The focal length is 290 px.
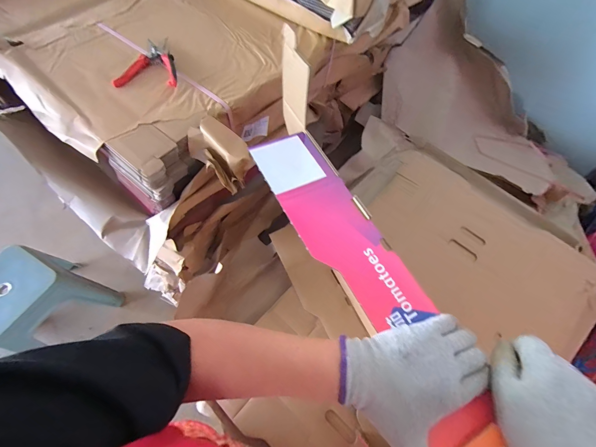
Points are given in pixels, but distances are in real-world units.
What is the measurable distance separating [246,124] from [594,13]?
154.9 centimetres

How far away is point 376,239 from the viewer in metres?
0.361

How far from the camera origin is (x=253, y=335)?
282mm

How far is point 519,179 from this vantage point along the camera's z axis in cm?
101.7

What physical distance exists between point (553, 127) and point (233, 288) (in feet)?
5.787

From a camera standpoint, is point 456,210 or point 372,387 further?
point 456,210

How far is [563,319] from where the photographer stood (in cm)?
60.6

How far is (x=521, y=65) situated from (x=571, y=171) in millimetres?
624

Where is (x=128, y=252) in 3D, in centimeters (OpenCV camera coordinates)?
(-33.9, 5.7, 57.8)

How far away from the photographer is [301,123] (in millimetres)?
447

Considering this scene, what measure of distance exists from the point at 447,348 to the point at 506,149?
50.13 inches

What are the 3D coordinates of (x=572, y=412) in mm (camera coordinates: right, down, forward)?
(215, 148, 226)

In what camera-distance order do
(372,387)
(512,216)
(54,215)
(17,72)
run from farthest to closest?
(54,215), (512,216), (17,72), (372,387)

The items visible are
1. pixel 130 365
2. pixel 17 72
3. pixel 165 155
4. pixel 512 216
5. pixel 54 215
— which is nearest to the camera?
pixel 130 365

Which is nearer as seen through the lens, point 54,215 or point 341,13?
point 341,13

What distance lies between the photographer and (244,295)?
2.192 ft

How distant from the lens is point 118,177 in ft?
2.002

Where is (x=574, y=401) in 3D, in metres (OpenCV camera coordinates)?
(0.220, 0.142, 0.230)

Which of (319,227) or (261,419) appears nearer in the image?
(319,227)

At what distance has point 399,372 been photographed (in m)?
0.258

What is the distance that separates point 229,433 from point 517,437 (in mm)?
447

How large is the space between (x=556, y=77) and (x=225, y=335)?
73.53 inches

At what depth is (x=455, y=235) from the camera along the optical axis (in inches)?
27.20
